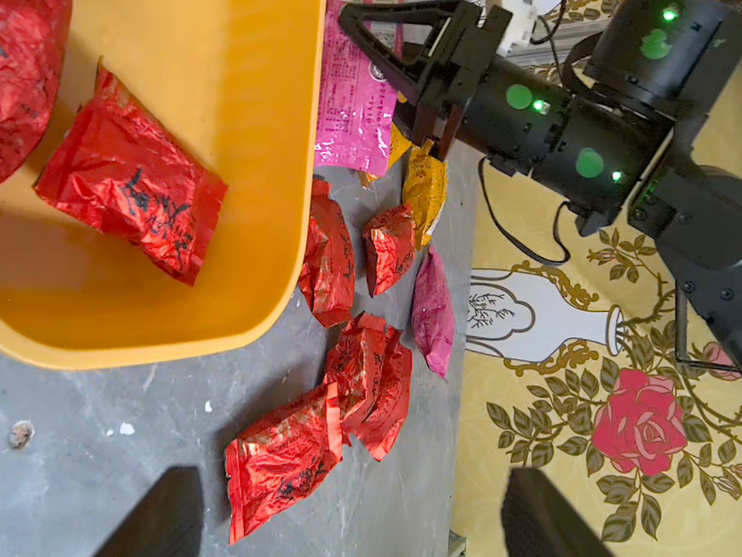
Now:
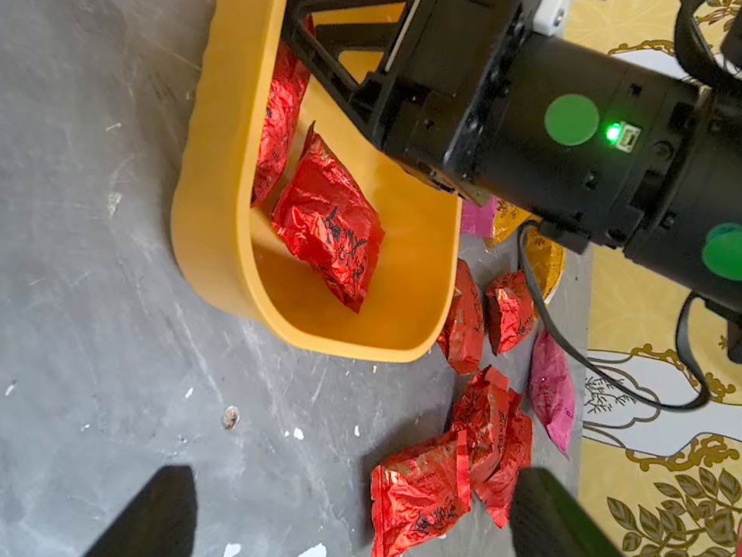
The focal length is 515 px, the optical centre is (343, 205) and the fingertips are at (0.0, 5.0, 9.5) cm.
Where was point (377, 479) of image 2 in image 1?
[233, 455]
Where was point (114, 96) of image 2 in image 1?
out of view
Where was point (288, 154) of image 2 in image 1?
[54, 105]
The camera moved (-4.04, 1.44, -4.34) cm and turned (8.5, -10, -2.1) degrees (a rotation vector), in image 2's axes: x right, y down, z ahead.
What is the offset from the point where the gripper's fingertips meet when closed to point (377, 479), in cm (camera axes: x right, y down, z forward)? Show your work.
Same point in image 1: (233, 455)
Lens distortion: small
With the camera's turn undone = (233, 455) rotated by (-8.5, 10, 2.1) degrees = (308, 547)
Shift in x = 308 - 377 = -69 px
Pixels from centre = 308 - 343 = -35 px
Depth = (focal length * move right - pixels from centre * move ahead) / shift = (515 * (-4.04) - (-35) * (-4.34)) / (-69) = (-2080.6 - 151.9) / (-69) = -2232.5 / (-69) = 32.4 cm
Right of the camera ≈ 2.1 cm
Down from the camera ≈ 16.3 cm
From the fingertips = (right, down, depth) - fingertips = (2.1, 16.3, 32.4) - (0.0, 5.0, 9.5) = (2.1, 11.3, 22.9) cm
Between the fingers? no
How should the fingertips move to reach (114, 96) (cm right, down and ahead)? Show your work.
Same point in image 1: out of view, so can't triangulate
Depth ≈ 21.2 cm
Right of the camera ≈ -9.5 cm
Down from the camera ≈ -4.2 cm
From the fingertips = (right, down, depth) - fingertips = (-9.5, -4.2, 21.2) - (0.0, 5.0, 9.5) = (-9.5, -9.2, 11.7) cm
Between the fingers? no
